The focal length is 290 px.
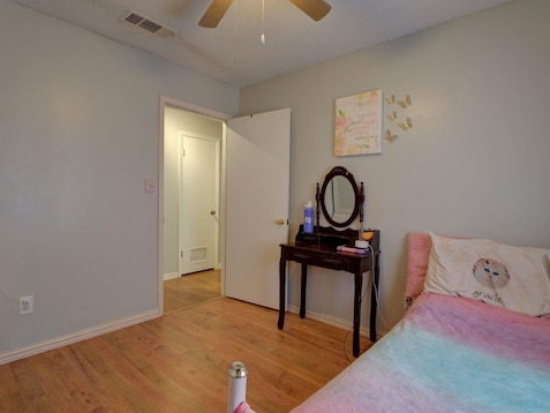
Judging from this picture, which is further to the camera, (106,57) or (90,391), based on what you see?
(106,57)

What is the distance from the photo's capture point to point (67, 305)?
7.15 ft

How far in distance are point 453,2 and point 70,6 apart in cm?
249

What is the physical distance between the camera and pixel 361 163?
98.6 inches

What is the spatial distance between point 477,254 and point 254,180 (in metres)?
2.02

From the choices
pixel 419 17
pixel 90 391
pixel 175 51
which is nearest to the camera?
pixel 90 391

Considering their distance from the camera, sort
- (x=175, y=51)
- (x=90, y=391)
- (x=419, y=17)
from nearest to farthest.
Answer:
1. (x=90, y=391)
2. (x=419, y=17)
3. (x=175, y=51)

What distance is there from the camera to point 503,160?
190cm

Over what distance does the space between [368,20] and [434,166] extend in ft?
3.72

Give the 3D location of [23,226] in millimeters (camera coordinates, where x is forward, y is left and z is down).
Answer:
(1979, 1717, 137)

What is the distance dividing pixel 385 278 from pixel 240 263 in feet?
4.91

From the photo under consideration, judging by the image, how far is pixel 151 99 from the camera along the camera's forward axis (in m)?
2.60

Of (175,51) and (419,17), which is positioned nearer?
(419,17)

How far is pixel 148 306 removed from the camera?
8.68 ft

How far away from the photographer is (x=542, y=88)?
5.84 feet

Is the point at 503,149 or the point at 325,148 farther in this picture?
the point at 325,148

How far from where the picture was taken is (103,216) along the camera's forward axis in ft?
7.71

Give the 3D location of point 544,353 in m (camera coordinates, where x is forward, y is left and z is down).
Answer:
(1.17, -1.06, 0.58)

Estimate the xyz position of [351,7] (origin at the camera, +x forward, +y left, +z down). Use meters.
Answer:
(1.91, -0.49, -1.30)

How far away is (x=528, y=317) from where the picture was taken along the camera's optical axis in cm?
150

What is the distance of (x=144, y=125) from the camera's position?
256 centimetres

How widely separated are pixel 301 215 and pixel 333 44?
1506 millimetres

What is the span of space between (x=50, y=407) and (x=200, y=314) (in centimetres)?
135
